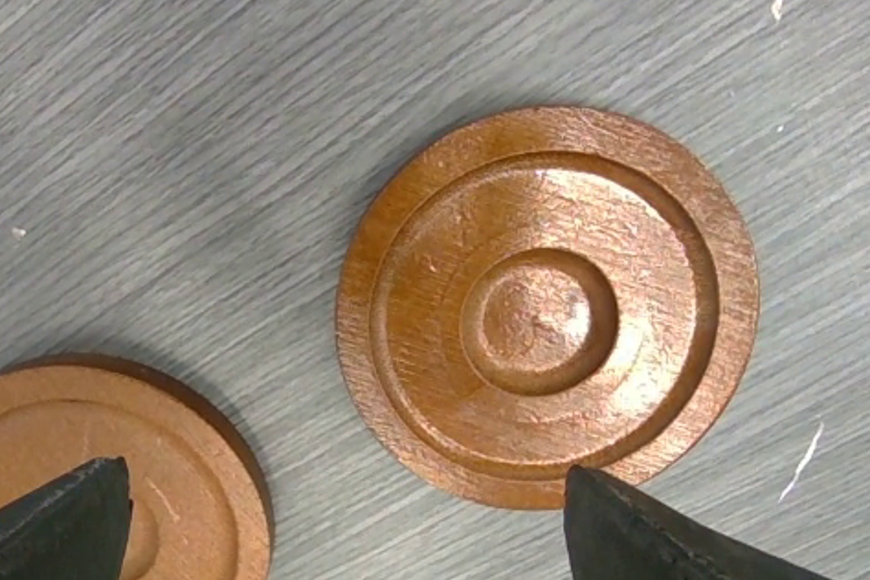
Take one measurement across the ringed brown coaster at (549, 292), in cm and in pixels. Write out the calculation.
True span ~ 10.8 cm
Edges: (341, 367), (749, 243)
Apparent span = sqrt((749 - 341)**2 + (367 - 243)**2) = 426 px
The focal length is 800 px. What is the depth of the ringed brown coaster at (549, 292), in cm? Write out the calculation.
Depth = focal length * true span / apparent span = 800 * 10.8 / 426 = 20.3 cm
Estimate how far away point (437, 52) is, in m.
0.196
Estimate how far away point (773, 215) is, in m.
0.205
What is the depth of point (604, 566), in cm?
12.4
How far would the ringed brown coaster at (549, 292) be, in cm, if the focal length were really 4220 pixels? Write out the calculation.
Depth = focal length * true span / apparent span = 4220 * 10.8 / 426 = 107.0 cm
